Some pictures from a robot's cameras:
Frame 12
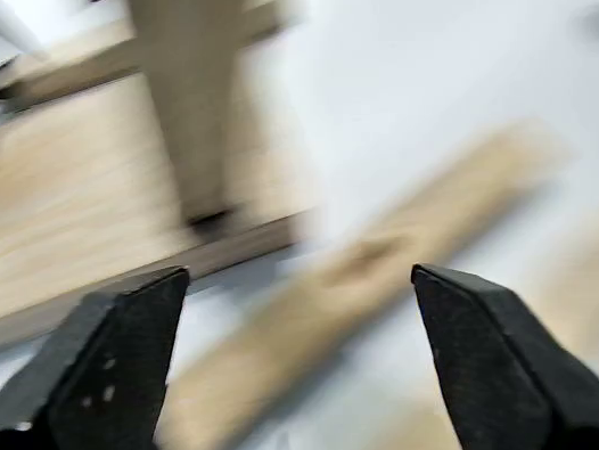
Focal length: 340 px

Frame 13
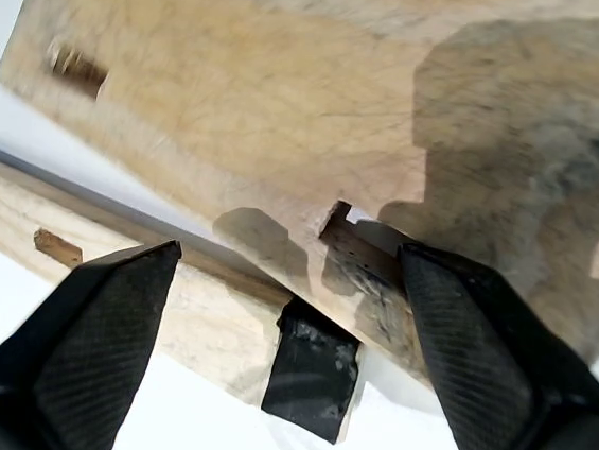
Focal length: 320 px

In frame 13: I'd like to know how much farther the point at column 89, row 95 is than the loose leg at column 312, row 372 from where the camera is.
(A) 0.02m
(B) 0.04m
(A) 0.02m

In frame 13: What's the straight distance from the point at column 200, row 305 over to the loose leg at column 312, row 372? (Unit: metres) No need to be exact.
0.05m.

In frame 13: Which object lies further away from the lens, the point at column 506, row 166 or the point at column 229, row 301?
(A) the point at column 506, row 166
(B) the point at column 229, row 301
(B) the point at column 229, row 301

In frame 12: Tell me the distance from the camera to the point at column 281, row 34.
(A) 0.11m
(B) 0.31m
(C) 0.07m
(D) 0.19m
(B) 0.31m

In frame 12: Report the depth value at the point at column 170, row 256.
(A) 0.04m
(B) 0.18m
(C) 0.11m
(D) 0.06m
(B) 0.18m

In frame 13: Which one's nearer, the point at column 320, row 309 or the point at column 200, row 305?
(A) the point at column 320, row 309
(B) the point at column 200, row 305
(A) the point at column 320, row 309

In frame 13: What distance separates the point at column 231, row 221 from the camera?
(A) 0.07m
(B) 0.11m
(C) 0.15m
(B) 0.11m

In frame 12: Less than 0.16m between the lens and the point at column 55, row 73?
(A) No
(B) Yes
(A) No

